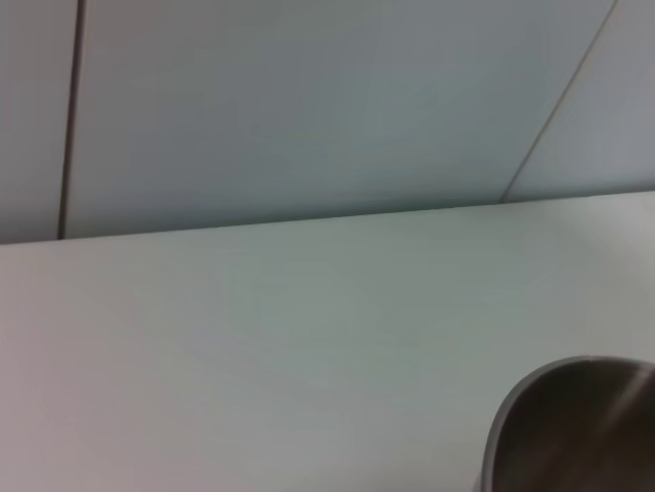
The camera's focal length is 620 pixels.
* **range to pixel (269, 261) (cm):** 39.6
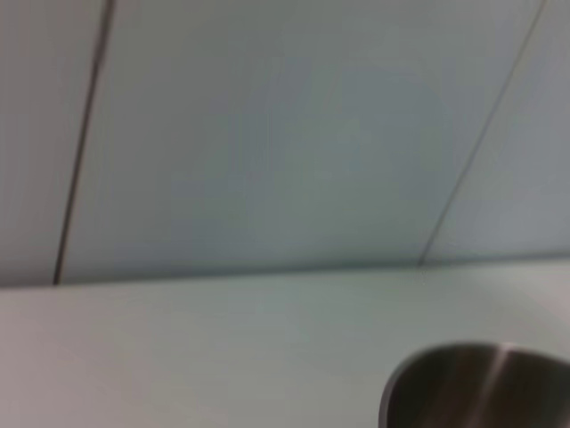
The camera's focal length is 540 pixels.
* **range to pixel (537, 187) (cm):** 66.8
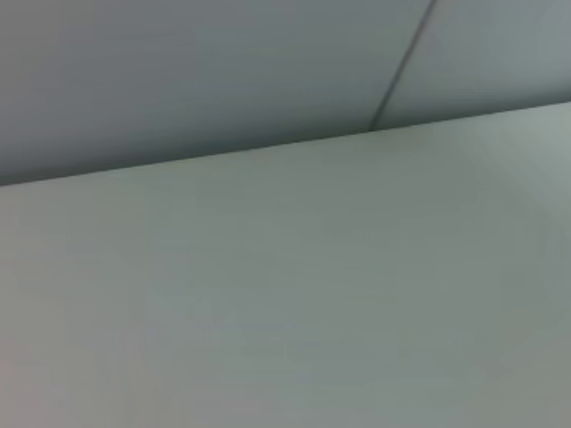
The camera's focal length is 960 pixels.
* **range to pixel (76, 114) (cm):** 36.8
